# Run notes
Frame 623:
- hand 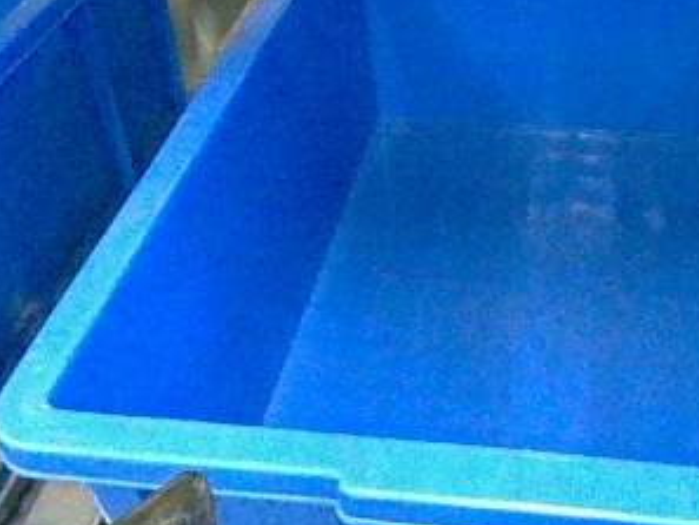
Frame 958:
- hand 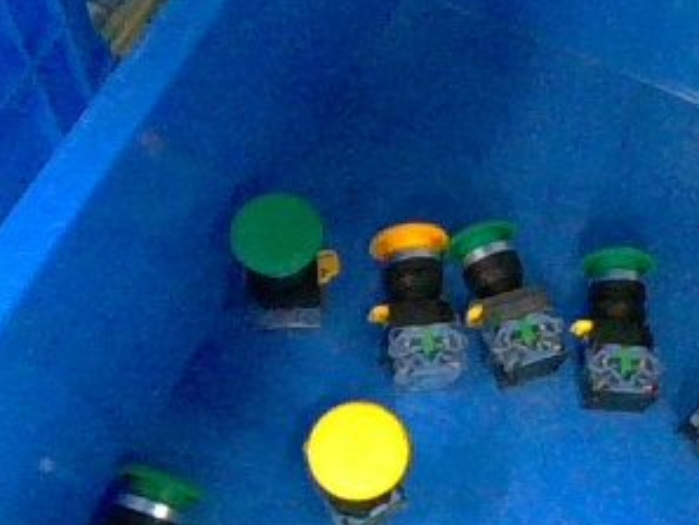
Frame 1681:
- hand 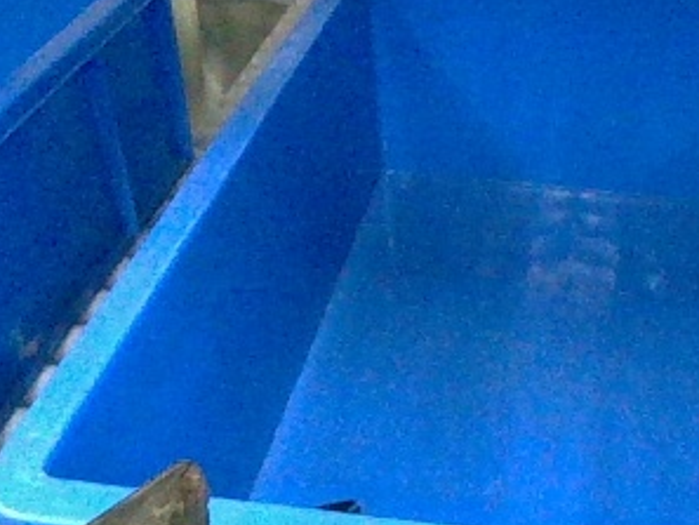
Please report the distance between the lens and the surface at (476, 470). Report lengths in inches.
20.5
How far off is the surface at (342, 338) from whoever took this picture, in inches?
24.7
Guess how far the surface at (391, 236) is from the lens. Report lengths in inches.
28.8
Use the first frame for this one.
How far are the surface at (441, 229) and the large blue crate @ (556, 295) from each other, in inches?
4.0
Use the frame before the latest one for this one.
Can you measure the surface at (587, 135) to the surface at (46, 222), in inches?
12.2
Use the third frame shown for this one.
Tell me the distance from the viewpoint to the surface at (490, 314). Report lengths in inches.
25.0
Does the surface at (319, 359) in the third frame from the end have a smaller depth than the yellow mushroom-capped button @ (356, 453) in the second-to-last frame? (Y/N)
N
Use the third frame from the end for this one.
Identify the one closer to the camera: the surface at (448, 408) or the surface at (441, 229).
surface at (448, 408)
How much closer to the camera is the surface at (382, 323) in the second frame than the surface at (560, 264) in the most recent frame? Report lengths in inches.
10.3
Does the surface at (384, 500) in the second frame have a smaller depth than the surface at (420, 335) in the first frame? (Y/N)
Y
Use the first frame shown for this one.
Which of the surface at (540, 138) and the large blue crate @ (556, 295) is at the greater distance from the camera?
surface at (540, 138)
